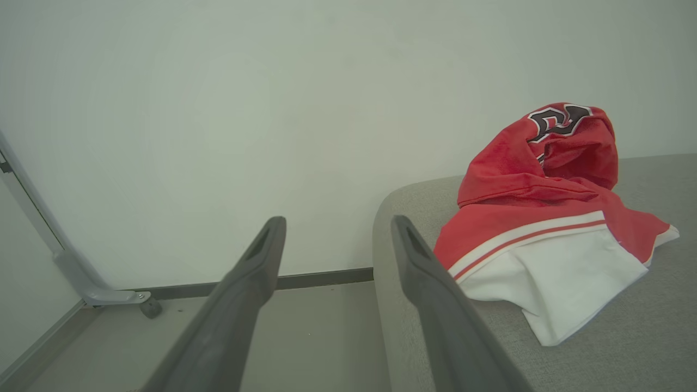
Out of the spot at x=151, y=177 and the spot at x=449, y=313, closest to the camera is the spot at x=449, y=313.
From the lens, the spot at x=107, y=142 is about sixty centimetres away.
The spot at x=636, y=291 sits twenty-four centimetres from the camera.
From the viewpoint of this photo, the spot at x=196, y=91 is fifty-five centimetres away.
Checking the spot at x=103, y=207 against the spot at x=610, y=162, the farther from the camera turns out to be the spot at x=103, y=207.
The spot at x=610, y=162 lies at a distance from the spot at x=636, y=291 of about fourteen centimetres.
